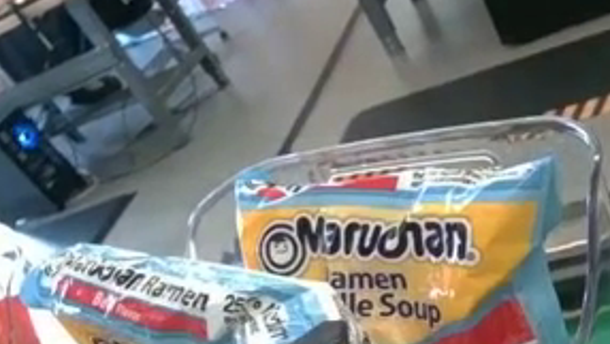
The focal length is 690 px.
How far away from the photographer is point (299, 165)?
27.7 cm

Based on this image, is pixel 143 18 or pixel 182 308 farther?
pixel 143 18

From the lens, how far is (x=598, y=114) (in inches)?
76.47

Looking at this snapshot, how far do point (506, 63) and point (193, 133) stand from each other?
1.94 metres

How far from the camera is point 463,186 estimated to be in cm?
22.0

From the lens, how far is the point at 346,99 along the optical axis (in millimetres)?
3062

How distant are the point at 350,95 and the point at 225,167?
2.297ft

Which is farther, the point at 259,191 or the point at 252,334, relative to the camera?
the point at 259,191

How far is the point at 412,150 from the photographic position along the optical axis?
0.818ft

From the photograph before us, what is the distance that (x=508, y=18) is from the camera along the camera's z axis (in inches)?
105.29

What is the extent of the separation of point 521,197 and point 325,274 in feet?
0.26

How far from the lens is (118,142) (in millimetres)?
4409

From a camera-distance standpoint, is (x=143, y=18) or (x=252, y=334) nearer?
(x=252, y=334)

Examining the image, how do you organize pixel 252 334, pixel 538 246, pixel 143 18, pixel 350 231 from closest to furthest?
pixel 252 334
pixel 538 246
pixel 350 231
pixel 143 18

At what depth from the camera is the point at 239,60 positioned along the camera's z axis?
14.754 ft

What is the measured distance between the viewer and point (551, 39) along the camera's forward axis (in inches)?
97.54

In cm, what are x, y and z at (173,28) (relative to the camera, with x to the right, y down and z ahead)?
(-77.4, -86.7, 460.1)

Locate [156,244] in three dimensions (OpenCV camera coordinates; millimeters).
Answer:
(-619, 321, 3130)

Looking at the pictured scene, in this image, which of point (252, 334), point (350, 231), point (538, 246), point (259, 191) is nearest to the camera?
point (252, 334)

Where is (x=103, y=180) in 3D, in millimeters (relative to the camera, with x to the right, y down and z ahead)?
(-1077, 61, 4081)

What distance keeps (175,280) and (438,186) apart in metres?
0.10

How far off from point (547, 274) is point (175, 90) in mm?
4472

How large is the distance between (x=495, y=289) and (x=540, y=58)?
2.36 metres
